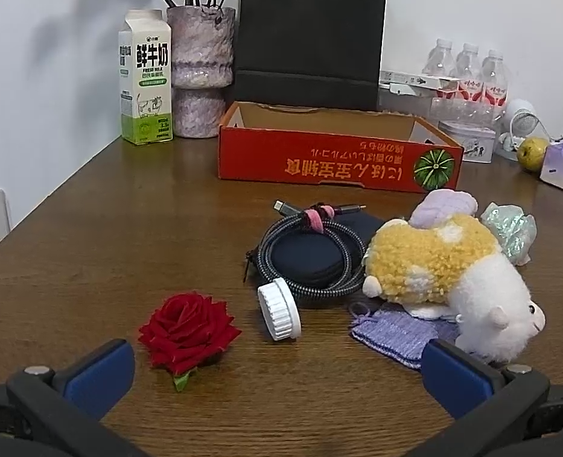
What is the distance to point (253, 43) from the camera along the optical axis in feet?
2.373

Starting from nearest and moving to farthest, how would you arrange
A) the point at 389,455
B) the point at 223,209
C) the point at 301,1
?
the point at 389,455 → the point at 223,209 → the point at 301,1

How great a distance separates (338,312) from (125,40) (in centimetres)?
58.9

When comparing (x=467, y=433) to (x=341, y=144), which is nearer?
(x=467, y=433)

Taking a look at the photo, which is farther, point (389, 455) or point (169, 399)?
point (169, 399)

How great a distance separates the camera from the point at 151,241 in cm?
40.8

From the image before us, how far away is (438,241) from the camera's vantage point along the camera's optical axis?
29.9cm

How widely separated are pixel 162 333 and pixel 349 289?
5.33 inches

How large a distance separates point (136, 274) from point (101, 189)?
0.733ft

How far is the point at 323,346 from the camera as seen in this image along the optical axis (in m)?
0.287

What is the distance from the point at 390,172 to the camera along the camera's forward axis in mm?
571

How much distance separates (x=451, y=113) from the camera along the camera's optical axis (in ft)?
2.742

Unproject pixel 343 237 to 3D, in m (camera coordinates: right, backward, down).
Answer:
(0.051, -0.369, 0.007)

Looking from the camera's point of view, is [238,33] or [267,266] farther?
[238,33]

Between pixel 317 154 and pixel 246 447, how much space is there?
0.412m

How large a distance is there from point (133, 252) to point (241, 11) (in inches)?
19.92

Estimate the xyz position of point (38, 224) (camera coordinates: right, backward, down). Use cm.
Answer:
(-25.6, -42.6, -0.5)

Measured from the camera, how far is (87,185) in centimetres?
53.6

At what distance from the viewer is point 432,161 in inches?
22.19

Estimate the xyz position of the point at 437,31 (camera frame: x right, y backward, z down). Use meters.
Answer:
(0.317, -0.814, -0.402)

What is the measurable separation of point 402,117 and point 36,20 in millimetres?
766

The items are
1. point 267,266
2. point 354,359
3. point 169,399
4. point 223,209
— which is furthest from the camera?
point 223,209

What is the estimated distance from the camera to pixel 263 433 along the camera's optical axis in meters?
0.217
